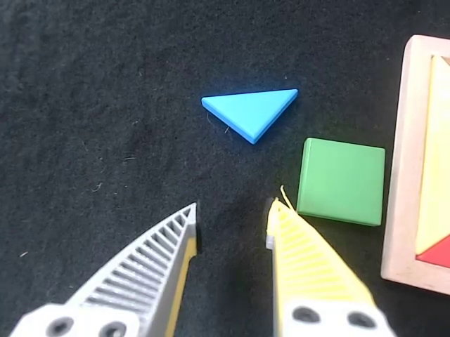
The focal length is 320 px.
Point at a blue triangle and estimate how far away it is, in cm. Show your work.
Position in the image: (249, 114)
Opposite edges: (249, 93), (253, 143)
Size in pixels = sqrt((253 - 249)**2 + (143 - 93)**2) = 50 px
True size ~ 2.6 cm
Distance = focal length * true size / size in pixels = 320 * 2.6 / 50 = 16.6 cm
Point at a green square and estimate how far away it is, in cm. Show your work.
Position in the image: (342, 173)
Opposite edges: (300, 175), (382, 187)
Size in pixels = sqrt((382 - 300)**2 + (187 - 175)**2) = 83 px
True size ~ 3.5 cm
Distance = focal length * true size / size in pixels = 320 * 3.5 / 83 = 13.5 cm
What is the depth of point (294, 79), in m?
0.166
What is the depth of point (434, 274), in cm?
13.2
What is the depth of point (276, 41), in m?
0.173
